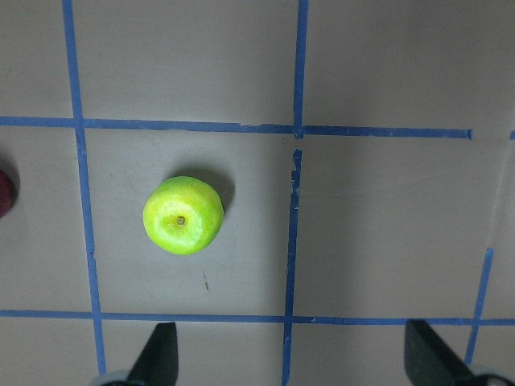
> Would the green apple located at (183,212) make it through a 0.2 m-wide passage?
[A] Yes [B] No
[A] Yes
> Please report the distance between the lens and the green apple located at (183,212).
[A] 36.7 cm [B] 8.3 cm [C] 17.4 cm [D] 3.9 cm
[A] 36.7 cm
